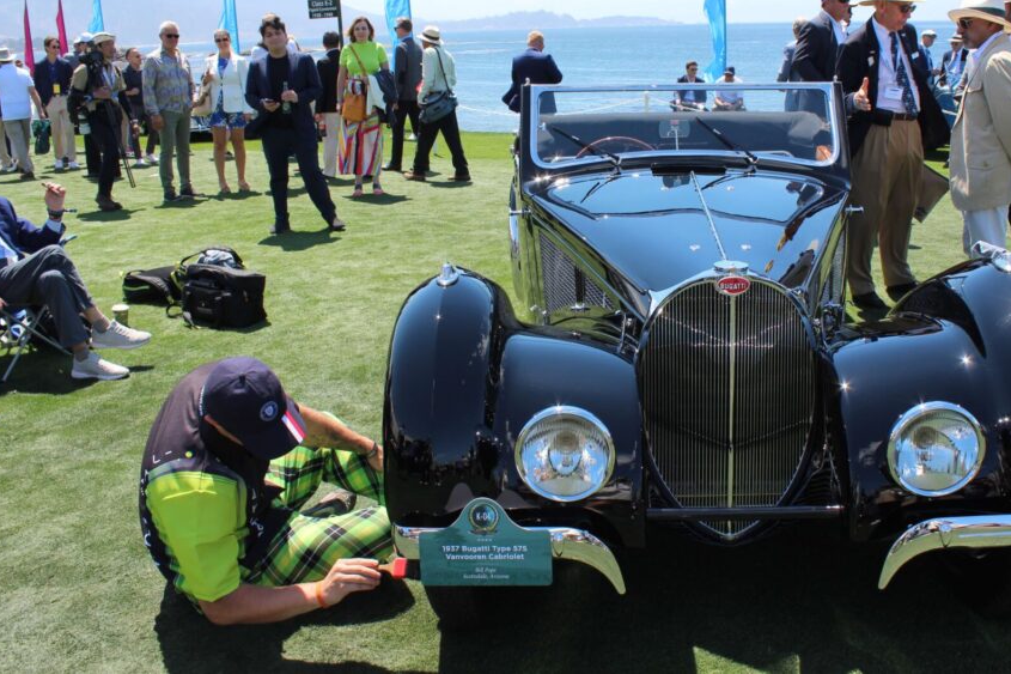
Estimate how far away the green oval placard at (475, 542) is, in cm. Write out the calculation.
Opposite edges: (418, 542), (551, 542)
Actual size ≈ 37.2 cm
Apparent size = 551 − 418 = 133 px
Focal length ≈ 930 px
Distance = focal length × actual size / apparent size = 930 × 37.2 / 133 = 260.1 cm
